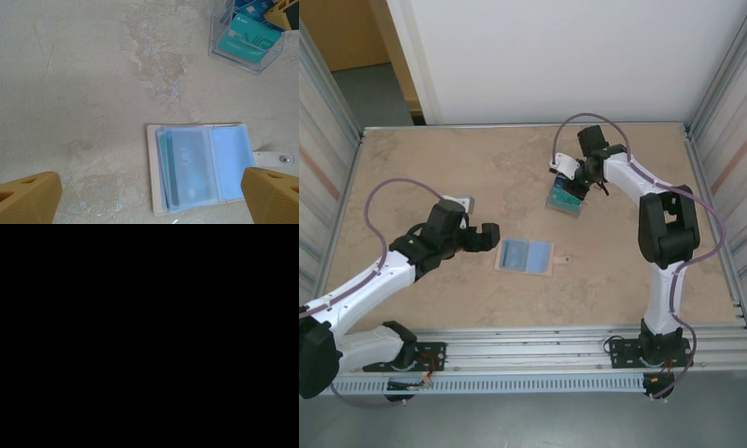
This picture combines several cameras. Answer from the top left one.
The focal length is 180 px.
Query: Determine if the credit card located at <187, 161> is positioned left of the end effector.
A: Yes
B: No
Result: B
Query: Determine if the single beige bifold card holder located at <229, 161> is positioned left of the end effector.
A: Yes
B: No
Result: B
Query: How much distance separates the camera from the credit card located at <187, 161>?
A: 44.5 centimeters
B: 31.7 centimeters
C: 22.6 centimeters
Result: C
